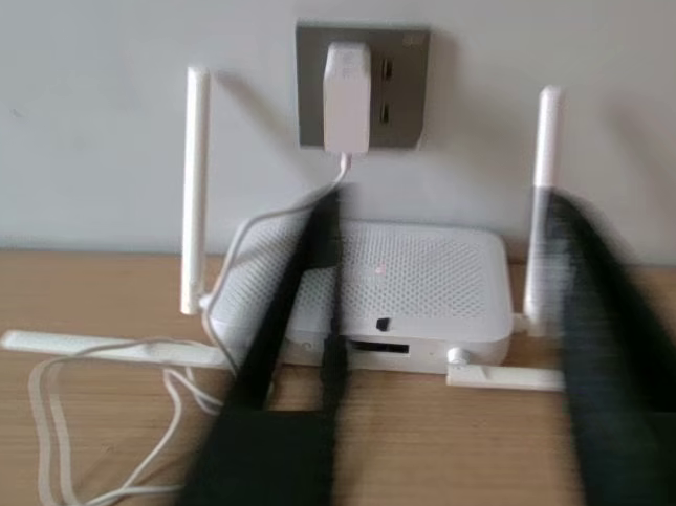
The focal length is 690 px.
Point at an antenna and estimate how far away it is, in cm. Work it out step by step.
Location: (197, 75)
Endpoints: (192, 314), (198, 67)
Size in the image = √((198 − 192)² + (314 − 67)²) = 247 px
Physical size ≈ 17.0 cm
Distance from the camera = focal length × physical size / size in the image = 690 × 17.0 / 247 = 47.5 cm
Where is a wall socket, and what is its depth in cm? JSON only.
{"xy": [397, 44], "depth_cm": 43.4}
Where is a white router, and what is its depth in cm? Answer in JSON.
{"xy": [430, 319], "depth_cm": 44.8}
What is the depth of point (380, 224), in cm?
51.7
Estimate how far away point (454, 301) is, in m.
0.460
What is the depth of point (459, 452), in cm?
40.5
